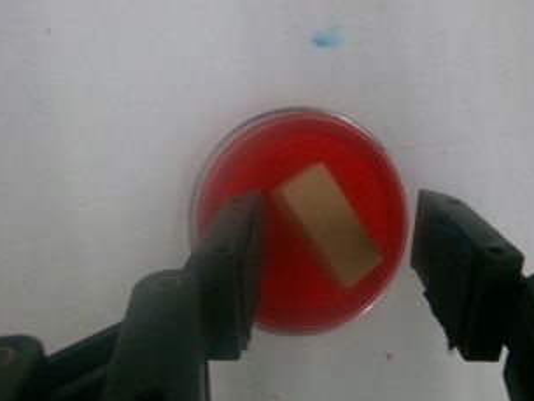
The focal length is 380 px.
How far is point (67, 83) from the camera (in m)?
0.123
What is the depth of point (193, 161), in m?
0.136
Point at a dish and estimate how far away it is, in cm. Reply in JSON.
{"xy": [275, 288], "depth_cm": 13.3}
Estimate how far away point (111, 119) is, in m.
0.127
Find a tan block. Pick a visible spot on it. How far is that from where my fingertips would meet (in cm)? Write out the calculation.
Where the fingertips would meet: at (339, 232), depth ≈ 11.2 cm
Tan block: at (330, 221), depth ≈ 11.1 cm
Ahead = object depth - fingertip depth = 11.1 - 11.2 = -0.1 cm
Right of the fingertips ≈ -0.3 cm
Down from the fingertips ≈ -0.3 cm
Distance = sqrt(ahead^2 + right^2 + down^2) = sqrt((-0.1)^2 + (-0.3)^2 + (-0.3)^2) = 0.4 cm
